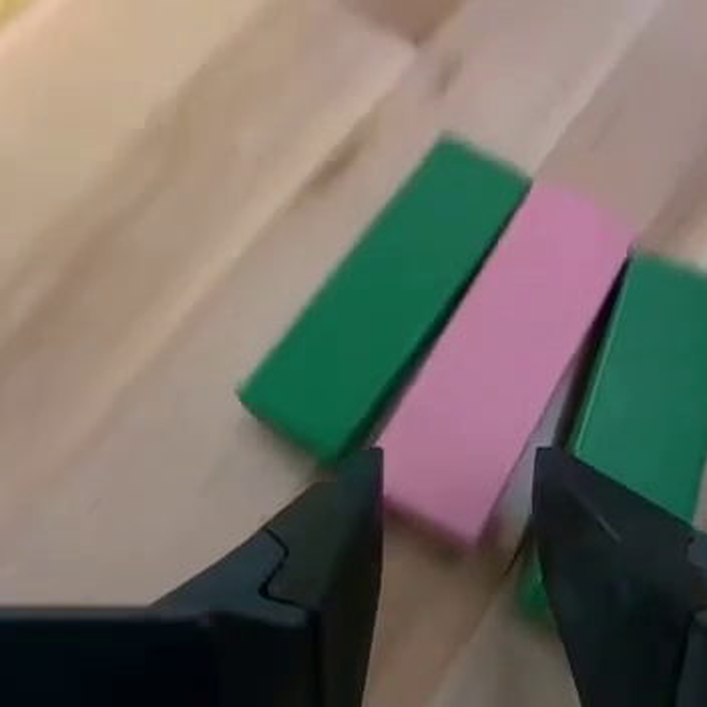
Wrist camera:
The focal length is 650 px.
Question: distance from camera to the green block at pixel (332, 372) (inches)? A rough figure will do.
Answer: About 5 in.

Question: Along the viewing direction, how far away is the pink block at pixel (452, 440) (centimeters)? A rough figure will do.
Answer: Estimated at 12 cm.

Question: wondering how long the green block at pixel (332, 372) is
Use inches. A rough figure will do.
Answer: I'd say 3 in.

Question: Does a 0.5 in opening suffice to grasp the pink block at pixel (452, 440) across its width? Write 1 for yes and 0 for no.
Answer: 0

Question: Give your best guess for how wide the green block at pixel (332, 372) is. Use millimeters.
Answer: Around 25 mm, I'd say.

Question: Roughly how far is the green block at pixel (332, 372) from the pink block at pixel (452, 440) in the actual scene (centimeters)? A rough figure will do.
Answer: I'd say 3 cm.

